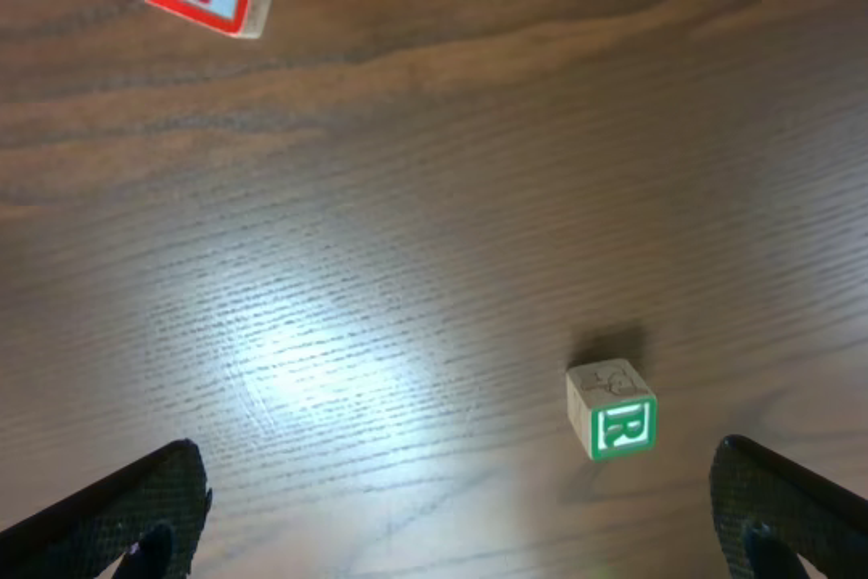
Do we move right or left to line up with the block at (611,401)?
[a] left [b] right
[b] right
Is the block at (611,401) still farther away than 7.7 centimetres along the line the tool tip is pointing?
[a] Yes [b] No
[a] Yes
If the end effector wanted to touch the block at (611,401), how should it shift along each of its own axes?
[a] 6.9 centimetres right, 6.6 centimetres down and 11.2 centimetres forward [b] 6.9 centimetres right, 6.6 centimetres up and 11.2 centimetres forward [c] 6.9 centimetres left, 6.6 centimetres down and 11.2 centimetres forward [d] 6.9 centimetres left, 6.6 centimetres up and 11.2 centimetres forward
[a] 6.9 centimetres right, 6.6 centimetres down and 11.2 centimetres forward
